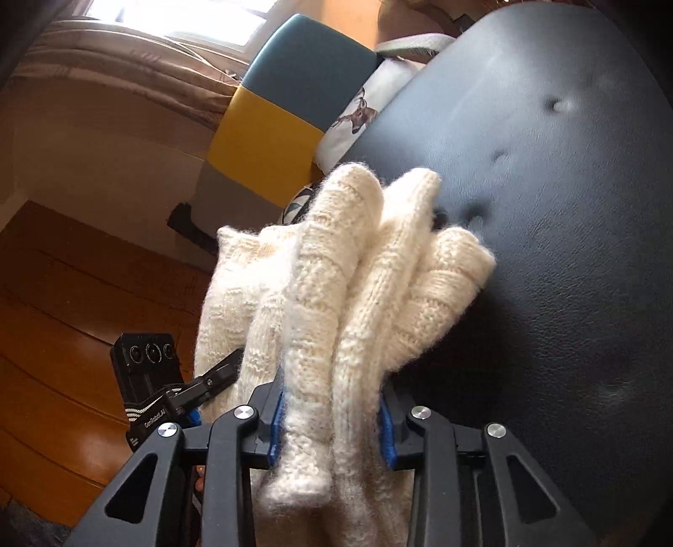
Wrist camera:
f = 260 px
Could you figure out which of the point at [357, 396] and the point at [494, 343] is farther away? The point at [494, 343].
Find which of the point at [280, 404] and the point at [425, 80] lies farther from the camera. The point at [425, 80].
Of the two, the point at [313, 144] and the point at [435, 180], which one is farther back? The point at [313, 144].
what depth is the point at [220, 162] at 962 millimetres.
Distance, the point at [313, 144] to the point at [425, 80]? 719 millimetres.
How far are the point at [280, 404] and the point at [220, 162] from each other? 1166 millimetres.
